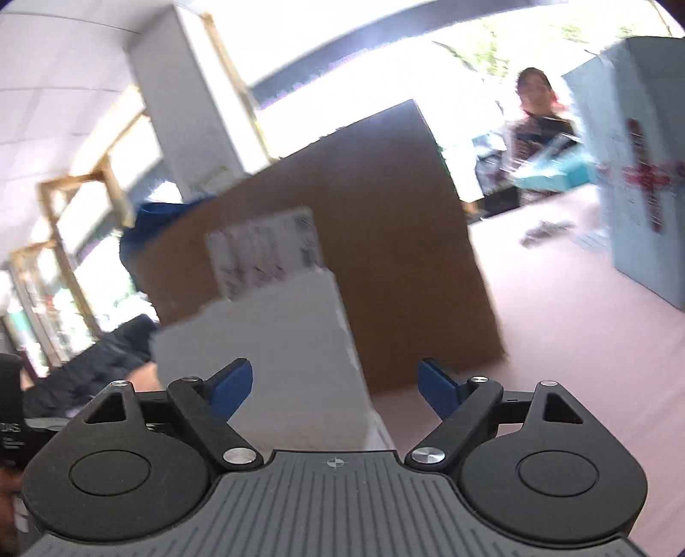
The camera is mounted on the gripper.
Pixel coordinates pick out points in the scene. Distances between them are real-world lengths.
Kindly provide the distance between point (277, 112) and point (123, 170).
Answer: Approx. 6.9 feet
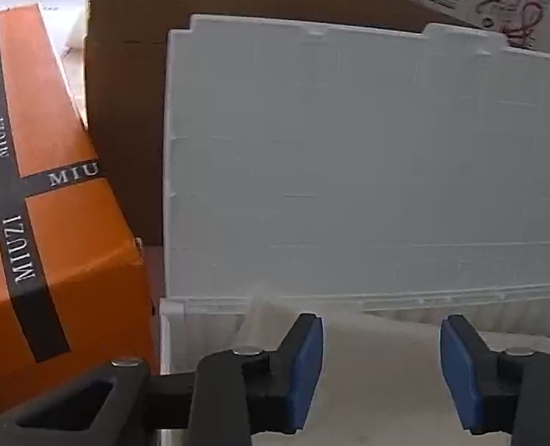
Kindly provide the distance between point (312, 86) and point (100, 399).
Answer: Approx. 0.4 feet
